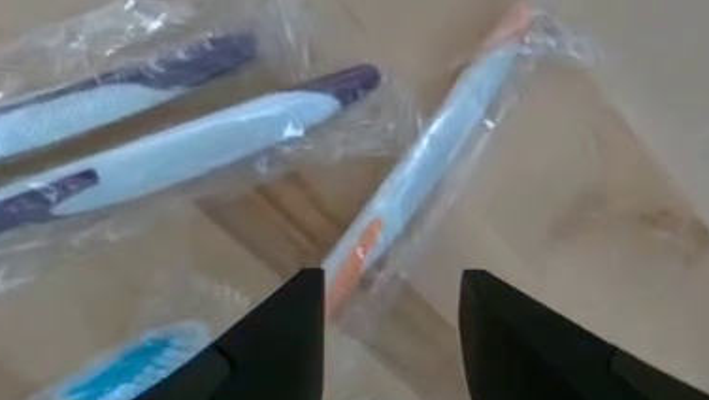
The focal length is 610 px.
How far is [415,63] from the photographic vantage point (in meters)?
0.140

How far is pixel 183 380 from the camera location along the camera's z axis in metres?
0.066

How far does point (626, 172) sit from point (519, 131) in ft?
0.110

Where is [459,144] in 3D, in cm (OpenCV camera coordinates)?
(2.5, -1.3, 14.6)

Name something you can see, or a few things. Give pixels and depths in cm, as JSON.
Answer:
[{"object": "orange-accented brush", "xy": [425, 168], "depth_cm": 14.3}]

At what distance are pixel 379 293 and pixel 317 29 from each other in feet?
0.208

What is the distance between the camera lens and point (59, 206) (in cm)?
12.1

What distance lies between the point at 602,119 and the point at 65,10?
12.6cm

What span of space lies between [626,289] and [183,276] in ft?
0.381

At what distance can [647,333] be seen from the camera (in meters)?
0.172

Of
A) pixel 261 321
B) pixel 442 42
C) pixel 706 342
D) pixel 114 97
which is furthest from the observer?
pixel 706 342

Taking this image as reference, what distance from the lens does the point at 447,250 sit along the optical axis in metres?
0.151

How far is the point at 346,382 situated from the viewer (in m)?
0.151

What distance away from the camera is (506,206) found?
0.153 meters

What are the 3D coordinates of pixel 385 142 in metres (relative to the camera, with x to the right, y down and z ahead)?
(0.007, -0.013, 0.142)

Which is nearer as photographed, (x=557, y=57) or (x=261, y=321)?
(x=261, y=321)

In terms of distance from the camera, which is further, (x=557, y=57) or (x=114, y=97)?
(x=557, y=57)

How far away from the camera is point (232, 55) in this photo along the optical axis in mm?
127
